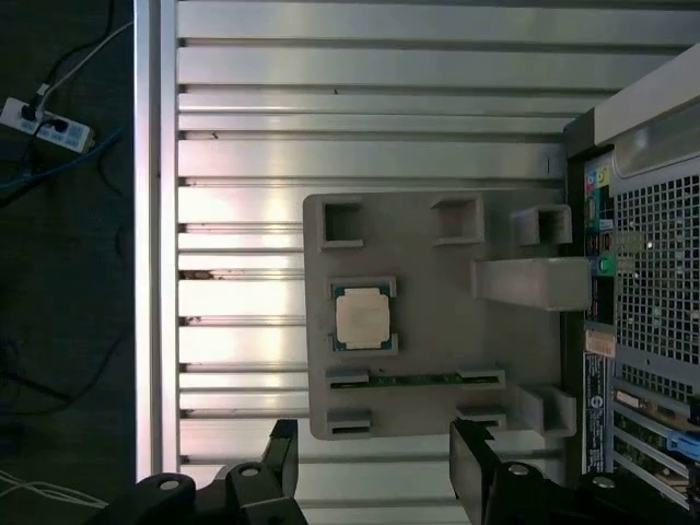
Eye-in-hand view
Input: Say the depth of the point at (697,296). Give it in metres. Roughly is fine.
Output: 0.25 m
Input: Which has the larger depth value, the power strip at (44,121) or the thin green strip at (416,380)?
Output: the power strip
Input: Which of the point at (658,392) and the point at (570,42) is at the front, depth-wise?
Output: the point at (658,392)
